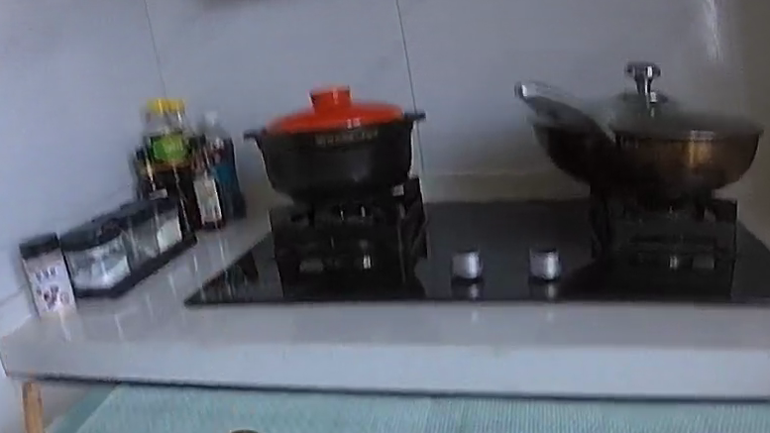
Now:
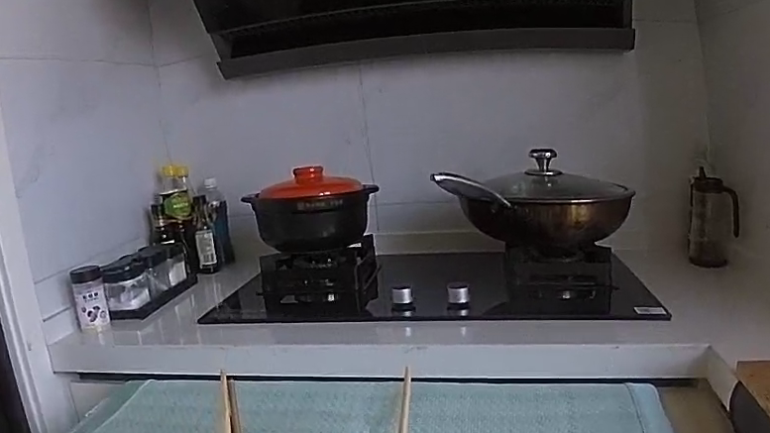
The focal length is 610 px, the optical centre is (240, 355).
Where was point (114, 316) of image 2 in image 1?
[81, 297]
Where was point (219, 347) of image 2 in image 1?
[213, 345]
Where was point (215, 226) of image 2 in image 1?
[219, 171]
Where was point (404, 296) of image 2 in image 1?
[470, 266]
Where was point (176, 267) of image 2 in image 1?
[167, 225]
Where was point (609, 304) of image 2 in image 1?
[732, 278]
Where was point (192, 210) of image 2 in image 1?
[189, 153]
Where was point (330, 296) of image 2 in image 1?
[366, 261]
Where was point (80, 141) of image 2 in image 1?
[35, 76]
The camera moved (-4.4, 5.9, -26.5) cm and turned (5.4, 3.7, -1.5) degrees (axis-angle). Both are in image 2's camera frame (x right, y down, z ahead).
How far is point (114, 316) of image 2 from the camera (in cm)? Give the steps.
In image 1: (81, 297)
Lens distortion: small
Corrected for the turn = (81, 297) rotated by (-5.4, -3.7, 1.5) degrees = (40, 349)
Shift in x = 40 − 114 = -74 px
Pixels from centre = 40 − 240 = -200 px
Depth = (focal length × move right − pixels from centre × move ahead) / shift = (610 × (-4.4) − (-200) × (-26.5)) / (-74) = (-2684 − 5300) / (-74) = -7984 / (-74) = 107.9 cm
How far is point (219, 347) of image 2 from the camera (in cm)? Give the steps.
In image 1: (213, 345)
Lens distortion: small
Corrected for the turn = (213, 345) rotated by (-5.4, -3.7, 1.5) degrees = (173, 401)
Shift in y = 401 − 347 = 54 px
Pixels from centre = 401 − 355 = 46 px
Depth = (focal length × move down − pixels from centre × move ahead) / shift = (610 × 5.9 − 46 × (-26.5)) / 54 = (3599 − (-1219)) / 54 = 4818 / 54 = 89.2 cm
